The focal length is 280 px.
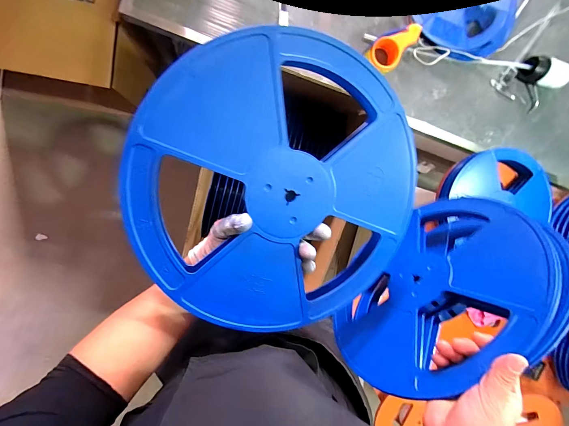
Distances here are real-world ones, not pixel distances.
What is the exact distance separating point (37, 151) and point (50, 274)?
1.590 ft

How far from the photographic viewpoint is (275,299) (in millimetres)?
334

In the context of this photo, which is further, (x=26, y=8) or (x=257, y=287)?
(x=26, y=8)

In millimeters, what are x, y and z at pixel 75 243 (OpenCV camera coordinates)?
(-864, 128, 1163)

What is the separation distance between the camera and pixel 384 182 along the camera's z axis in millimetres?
345

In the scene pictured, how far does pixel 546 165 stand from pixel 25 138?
1.796m

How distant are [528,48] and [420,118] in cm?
41.6

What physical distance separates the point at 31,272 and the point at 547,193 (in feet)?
5.757

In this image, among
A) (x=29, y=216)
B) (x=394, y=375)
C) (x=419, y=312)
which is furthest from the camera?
(x=29, y=216)

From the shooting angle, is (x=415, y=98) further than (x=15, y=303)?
No

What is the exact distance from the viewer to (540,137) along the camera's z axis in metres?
0.876

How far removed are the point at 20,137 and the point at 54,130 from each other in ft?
0.352

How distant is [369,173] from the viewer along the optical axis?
1.108 feet

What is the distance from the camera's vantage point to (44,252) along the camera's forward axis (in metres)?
1.109

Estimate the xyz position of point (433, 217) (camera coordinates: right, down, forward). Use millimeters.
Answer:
(266, 8, 502)

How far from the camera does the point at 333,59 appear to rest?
298 mm

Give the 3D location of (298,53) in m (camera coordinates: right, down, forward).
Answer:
(0.014, -0.161, 0.284)

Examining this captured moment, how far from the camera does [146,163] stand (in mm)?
262

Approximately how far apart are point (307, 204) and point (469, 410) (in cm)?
25.9

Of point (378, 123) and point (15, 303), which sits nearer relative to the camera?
point (378, 123)

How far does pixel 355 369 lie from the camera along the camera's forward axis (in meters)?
0.411

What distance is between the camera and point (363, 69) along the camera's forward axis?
308 mm

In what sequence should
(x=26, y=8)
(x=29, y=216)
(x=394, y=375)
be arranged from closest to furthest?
(x=394, y=375), (x=26, y=8), (x=29, y=216)
